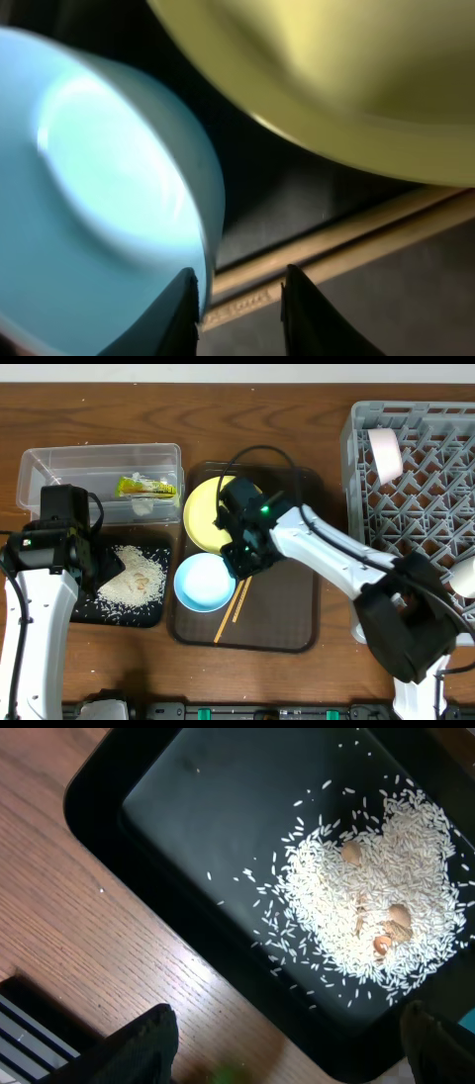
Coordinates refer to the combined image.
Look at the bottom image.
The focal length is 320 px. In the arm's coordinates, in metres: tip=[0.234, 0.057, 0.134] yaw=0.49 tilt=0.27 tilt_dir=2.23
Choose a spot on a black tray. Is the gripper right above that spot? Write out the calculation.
Black tray: at (195, 808)
Spot straight below the gripper: (294, 916)
Offset right in the image: about -0.070 m
Offset up in the image: about 0.076 m
Image right, in the arm's axes = (cos(yaw), sin(yaw)) = (cos(0.49), sin(0.49)) = (0.882, 0.471)
Image up, in the arm's axes = (-sin(yaw), cos(yaw)) = (-0.471, 0.882)
Move = offset right * image right + offset up * image up = -0.070 * (0.882, 0.471) + 0.076 * (-0.471, 0.882) = (-0.098, 0.034) m
Goal = tip + move = (0.234, 0.057) + (-0.098, 0.034) = (0.136, 0.091) m
Length of the move = sqrt((-0.098)^2 + 0.034^2) = 0.104 m
Lined up (within 0.02 m)? 0.104 >= 0.02, so no
